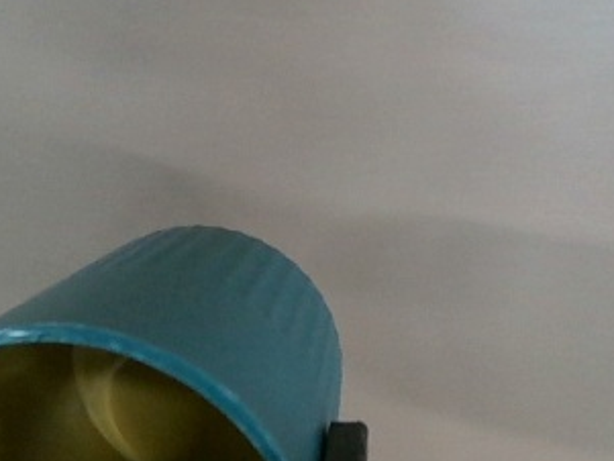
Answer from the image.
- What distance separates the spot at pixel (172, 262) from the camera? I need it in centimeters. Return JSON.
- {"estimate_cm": 16.9}
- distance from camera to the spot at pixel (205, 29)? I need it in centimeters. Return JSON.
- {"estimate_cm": 27.9}
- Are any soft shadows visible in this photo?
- Yes, soft shadows are visible.
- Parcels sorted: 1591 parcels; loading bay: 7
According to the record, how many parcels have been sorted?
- The record states that 1591 parcels have been sorted.
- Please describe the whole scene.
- A blue cup-like container with a ridged exterior and a yellowish interior occupies the lower left of the view. Behind it is a plain, pale surface with soft shadows across it. A small dark object is partly visible at the bottom edge, beside the container.
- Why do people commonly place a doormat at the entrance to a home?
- A doormat allows people to wipe dirt and moisture from their shoes before entering.
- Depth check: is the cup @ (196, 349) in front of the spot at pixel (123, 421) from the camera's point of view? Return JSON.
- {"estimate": true}
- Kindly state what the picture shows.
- The picture shows a blue, ridged cup with a yellowish interior against a plain, pale surface.
